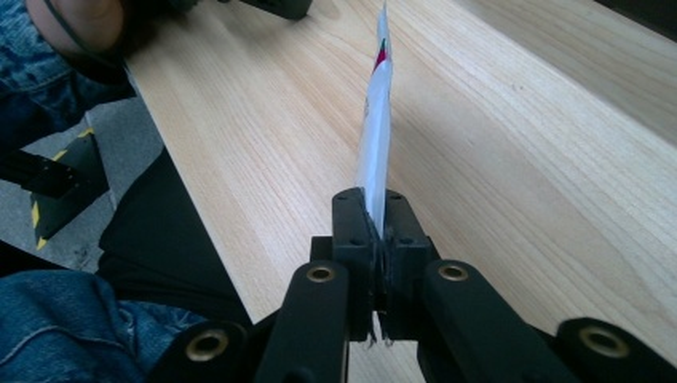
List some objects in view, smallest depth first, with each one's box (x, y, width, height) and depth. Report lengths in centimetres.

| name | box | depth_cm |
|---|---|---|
| black device | [148, 188, 529, 195] | 6.8 |
| black device | [0, 129, 109, 117] | 120.9 |

